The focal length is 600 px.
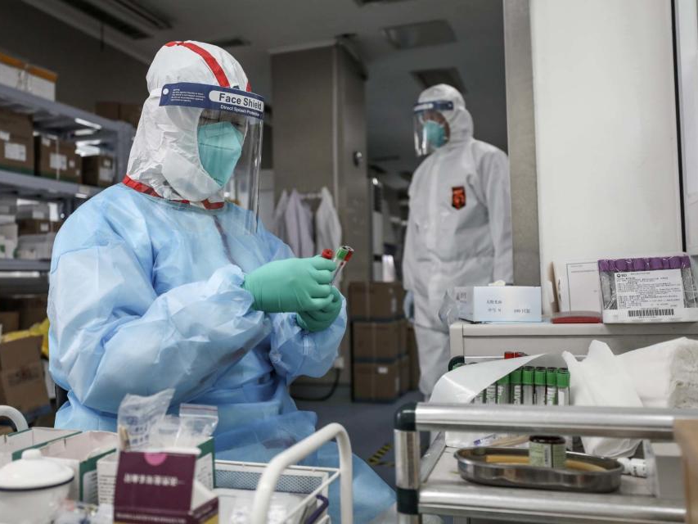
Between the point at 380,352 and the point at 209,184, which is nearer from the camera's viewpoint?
the point at 209,184

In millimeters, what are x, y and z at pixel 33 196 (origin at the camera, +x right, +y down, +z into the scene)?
(-1960, -405, 3681)

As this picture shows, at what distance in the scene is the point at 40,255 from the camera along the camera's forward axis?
3.24 meters

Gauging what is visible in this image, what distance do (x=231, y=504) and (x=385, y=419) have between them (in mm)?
3600

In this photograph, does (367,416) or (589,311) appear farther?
(367,416)

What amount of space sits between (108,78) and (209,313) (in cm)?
439

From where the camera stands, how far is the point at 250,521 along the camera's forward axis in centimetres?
65

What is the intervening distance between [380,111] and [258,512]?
727cm

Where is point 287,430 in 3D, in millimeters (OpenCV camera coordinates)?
(-137, 374, 1329)

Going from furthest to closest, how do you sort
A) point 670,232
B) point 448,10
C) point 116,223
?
point 448,10 → point 670,232 → point 116,223

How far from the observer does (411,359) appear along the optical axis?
549cm

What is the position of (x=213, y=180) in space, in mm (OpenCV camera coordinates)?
(-334, -201, 1473)

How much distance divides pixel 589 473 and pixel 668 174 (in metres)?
1.09

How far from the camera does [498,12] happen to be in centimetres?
474

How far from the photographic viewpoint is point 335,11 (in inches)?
182

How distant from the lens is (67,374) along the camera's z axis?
1144 millimetres

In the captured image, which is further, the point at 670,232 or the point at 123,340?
the point at 670,232

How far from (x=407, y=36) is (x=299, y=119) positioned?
1.17m

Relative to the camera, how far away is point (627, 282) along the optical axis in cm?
119

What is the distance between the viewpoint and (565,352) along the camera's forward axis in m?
1.05

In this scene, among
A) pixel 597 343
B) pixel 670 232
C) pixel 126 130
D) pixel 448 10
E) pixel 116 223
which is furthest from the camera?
pixel 448 10

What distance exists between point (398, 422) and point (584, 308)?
912mm

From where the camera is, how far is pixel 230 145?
147 centimetres
